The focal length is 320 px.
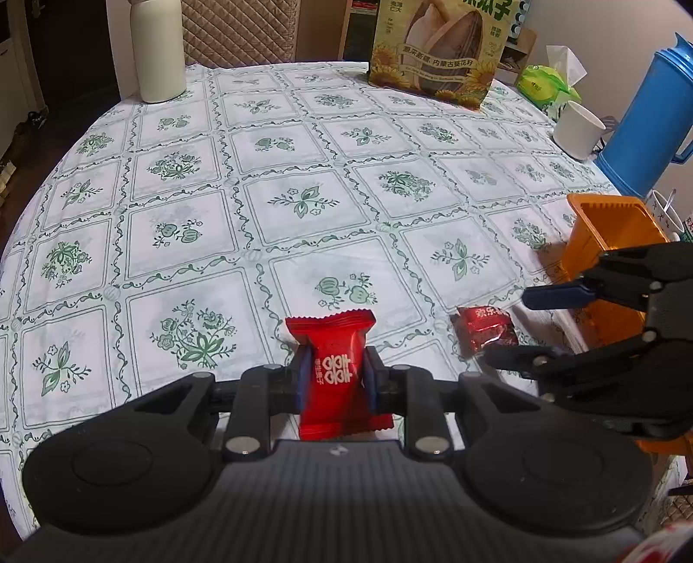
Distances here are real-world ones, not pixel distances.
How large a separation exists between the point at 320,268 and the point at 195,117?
0.250 meters

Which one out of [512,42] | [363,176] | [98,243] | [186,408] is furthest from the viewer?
[512,42]

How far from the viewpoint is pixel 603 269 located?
0.160 m

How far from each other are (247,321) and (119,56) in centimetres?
127.9

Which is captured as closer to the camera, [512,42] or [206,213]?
[206,213]

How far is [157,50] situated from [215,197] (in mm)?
247

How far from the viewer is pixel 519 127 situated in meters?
0.442

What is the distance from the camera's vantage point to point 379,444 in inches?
2.40

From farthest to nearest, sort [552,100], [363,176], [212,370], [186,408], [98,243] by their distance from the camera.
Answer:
[552,100] > [363,176] > [98,243] > [212,370] > [186,408]

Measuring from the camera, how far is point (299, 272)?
21.4 centimetres

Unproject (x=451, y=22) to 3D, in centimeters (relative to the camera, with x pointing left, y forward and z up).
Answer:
(-15.3, 31.7, 33.8)

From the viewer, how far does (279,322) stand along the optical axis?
19.2cm

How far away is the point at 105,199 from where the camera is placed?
0.751 ft

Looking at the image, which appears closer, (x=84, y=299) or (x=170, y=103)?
(x=84, y=299)

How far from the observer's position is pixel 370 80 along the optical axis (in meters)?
0.424

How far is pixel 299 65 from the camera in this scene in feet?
1.446

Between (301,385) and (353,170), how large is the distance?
226 mm

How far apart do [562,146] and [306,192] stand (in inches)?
18.64

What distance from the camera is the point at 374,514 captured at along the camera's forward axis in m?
0.042

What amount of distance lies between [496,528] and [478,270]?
22.6 centimetres

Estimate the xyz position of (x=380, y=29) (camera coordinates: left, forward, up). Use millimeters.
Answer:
(-57, 342, 330)

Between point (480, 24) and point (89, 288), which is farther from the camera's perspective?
point (480, 24)

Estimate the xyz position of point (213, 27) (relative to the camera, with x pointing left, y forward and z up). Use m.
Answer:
(0.382, 0.721, 0.754)
